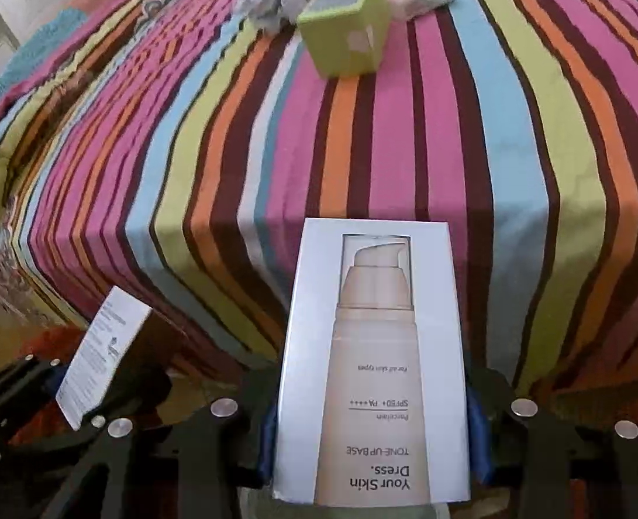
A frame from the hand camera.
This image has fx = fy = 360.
Prompt: Say which is more distant from the camera: the green box seen at column 349, row 33 or the spot at column 93, row 298.
a) the green box seen at column 349, row 33
b) the spot at column 93, row 298
Response: b) the spot at column 93, row 298

Prompt: Which one is more distant from the lens: the spot at column 526, row 318 or the striped bed seen at column 486, row 126?
a) the spot at column 526, row 318
b) the striped bed seen at column 486, row 126
Response: a) the spot at column 526, row 318

Prompt: Less than 20 cm between the lens and the spot at column 439, row 272?
a) Yes
b) No
Response: a) Yes

Prompt: Give me the depth of the spot at column 603, row 96.
a) 16 cm
b) 9 cm
c) 5 cm
Response: a) 16 cm

Prompt: Does the spot at column 423, row 412 fall at a range of less than 10 cm from the camera?
a) Yes
b) No
Response: a) Yes

